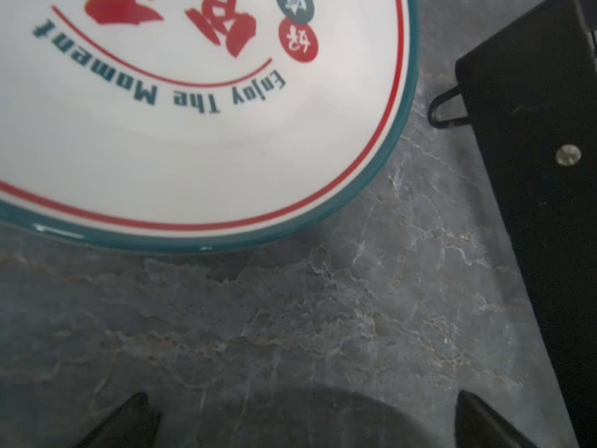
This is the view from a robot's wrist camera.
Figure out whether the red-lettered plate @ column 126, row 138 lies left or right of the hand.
Left.
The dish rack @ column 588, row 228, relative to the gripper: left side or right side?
Right.
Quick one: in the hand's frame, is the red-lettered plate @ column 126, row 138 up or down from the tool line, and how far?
Up 0.07m.
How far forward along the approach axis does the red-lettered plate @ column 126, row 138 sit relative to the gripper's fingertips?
Around 0.04m.
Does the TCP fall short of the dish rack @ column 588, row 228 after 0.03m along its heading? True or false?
True.
